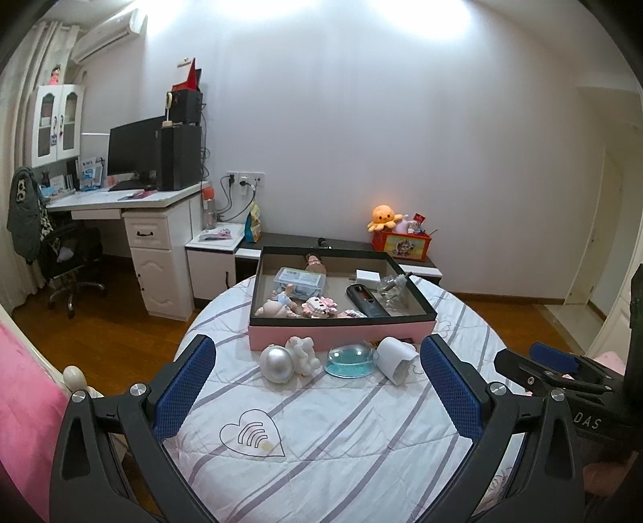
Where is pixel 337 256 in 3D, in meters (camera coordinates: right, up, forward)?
(0.048, 0.017, 0.536)

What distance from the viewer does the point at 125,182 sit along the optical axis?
1306mm

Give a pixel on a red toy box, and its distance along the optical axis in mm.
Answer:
(400, 242), 1398 mm

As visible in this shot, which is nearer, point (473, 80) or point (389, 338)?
point (389, 338)

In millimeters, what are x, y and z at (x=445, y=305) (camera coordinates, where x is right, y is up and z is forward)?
(274, -87, 466)

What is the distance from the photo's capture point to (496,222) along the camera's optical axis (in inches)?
60.06

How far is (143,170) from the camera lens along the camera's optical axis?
1.246 meters

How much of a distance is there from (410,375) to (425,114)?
1548 mm

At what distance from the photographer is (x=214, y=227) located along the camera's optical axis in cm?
145.9

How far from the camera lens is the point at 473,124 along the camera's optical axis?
1.231m

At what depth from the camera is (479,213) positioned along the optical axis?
1507mm

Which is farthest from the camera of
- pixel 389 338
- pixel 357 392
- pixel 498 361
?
pixel 389 338

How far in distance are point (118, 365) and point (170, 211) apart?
85.6 centimetres

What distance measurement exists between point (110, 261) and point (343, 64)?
246.4cm

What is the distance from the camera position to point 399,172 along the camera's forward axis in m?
1.422

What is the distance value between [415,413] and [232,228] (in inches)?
56.95

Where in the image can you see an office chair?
[69, 257]

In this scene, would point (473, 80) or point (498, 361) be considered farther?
point (473, 80)

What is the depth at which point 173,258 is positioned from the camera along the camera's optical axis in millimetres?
1128
